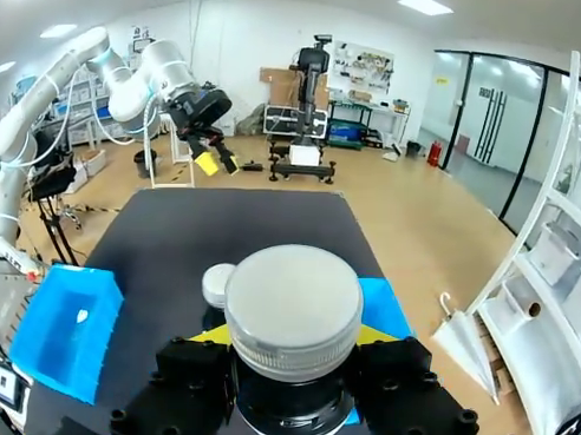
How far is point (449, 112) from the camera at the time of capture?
347.6 cm

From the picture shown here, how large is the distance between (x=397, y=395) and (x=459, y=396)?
4.690 feet

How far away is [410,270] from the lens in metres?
1.655

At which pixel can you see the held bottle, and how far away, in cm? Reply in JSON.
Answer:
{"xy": [294, 309], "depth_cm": 6.9}

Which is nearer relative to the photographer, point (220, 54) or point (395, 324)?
point (395, 324)

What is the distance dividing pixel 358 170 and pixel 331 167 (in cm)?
69.6

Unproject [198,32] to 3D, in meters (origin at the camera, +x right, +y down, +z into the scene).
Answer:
(-1.564, -3.110, 3.110)

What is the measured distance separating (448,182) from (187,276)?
12.769 ft

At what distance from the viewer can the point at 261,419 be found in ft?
0.253

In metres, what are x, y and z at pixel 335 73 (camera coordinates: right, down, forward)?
(0.755, -2.542, 3.811)

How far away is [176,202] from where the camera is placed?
26.71 inches

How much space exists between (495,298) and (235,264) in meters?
1.483

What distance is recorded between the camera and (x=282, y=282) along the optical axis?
3.02 inches

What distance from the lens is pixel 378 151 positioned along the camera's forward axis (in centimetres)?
397.1

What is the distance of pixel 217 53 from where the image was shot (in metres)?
3.371

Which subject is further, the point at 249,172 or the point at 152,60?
the point at 249,172

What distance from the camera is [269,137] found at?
3.705 m

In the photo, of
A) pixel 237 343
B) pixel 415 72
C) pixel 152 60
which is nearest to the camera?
pixel 237 343
